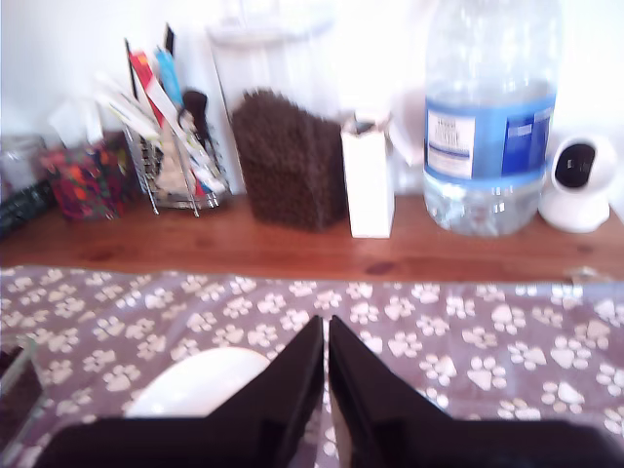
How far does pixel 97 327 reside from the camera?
50.1cm

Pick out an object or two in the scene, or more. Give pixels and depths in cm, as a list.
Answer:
- food bowl (195, 383): 31.8 cm

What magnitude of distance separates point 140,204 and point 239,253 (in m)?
0.300

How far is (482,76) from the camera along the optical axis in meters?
0.495

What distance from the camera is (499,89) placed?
0.489 m

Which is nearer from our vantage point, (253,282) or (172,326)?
(172,326)

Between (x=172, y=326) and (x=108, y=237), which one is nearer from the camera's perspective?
(x=172, y=326)

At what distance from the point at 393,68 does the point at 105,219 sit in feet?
1.756

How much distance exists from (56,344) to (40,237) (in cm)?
32.9

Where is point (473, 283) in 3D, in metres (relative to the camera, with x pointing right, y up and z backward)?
(0.174, -0.053, -0.498)

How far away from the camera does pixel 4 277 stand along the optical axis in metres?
0.617

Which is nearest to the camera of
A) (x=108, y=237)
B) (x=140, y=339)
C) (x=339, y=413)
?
(x=339, y=413)

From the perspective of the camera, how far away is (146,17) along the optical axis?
672 mm

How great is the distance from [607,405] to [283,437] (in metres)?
0.378

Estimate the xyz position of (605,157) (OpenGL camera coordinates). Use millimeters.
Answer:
(341, 94, -527)

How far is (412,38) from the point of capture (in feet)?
2.004

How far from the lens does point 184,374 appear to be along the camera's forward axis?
32.1 centimetres

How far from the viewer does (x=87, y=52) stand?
0.725 m
